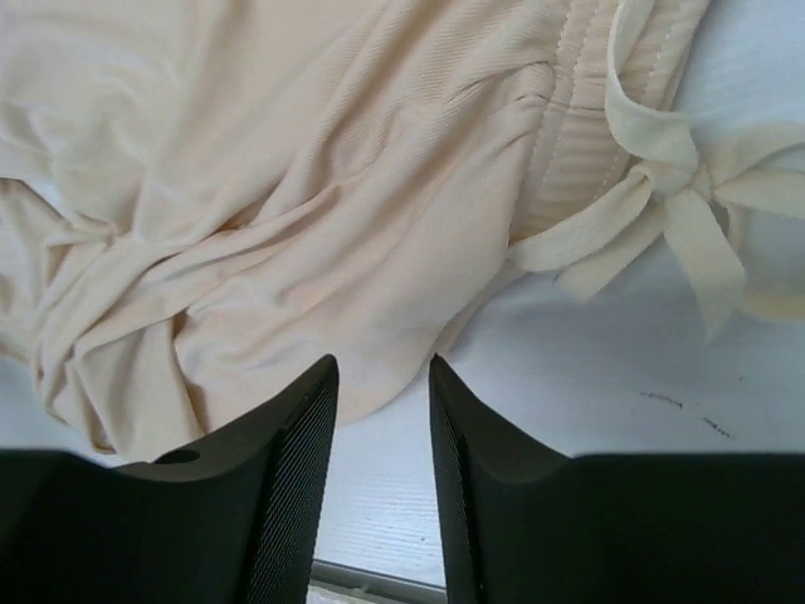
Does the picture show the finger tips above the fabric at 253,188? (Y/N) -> N
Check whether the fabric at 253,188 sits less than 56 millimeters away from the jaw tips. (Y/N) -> N
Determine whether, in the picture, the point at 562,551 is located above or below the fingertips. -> below
